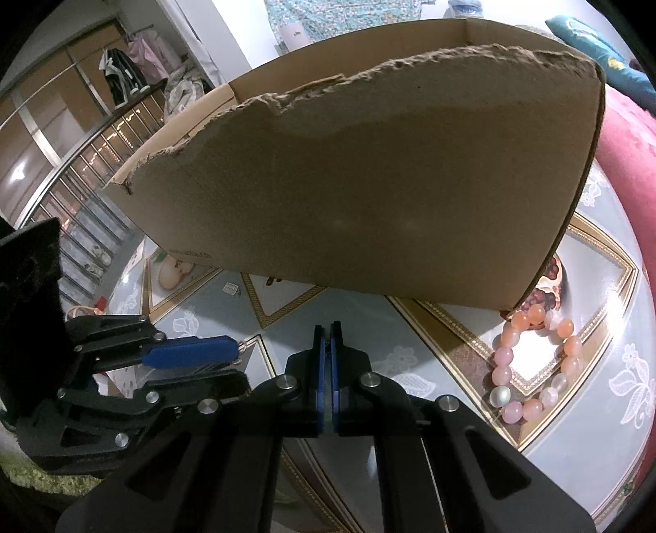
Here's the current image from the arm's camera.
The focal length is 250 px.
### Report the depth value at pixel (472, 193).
Approximately 5.8 centimeters

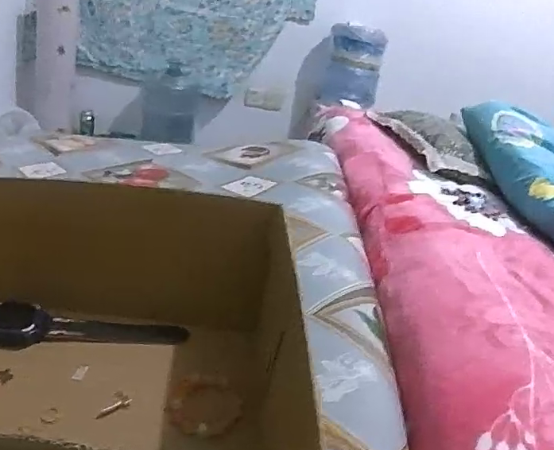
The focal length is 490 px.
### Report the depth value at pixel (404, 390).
Approximately 37.1 centimeters

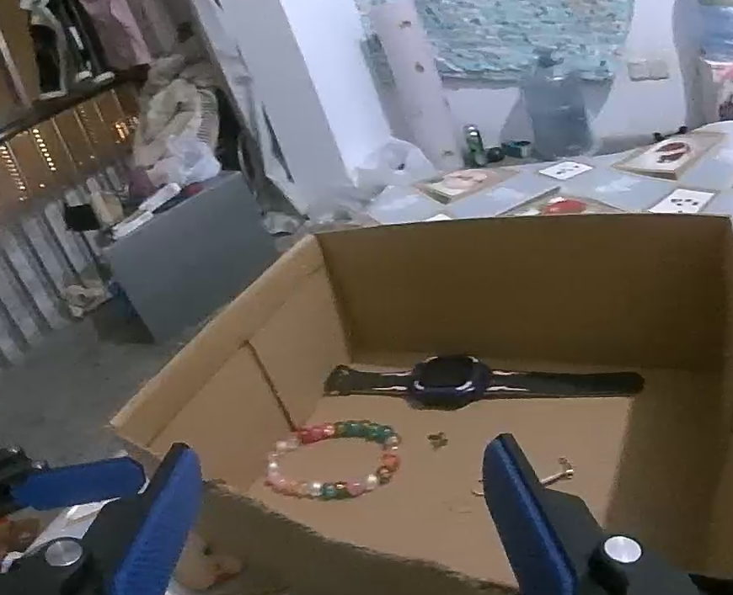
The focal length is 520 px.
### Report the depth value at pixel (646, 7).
Approximately 163.3 centimeters

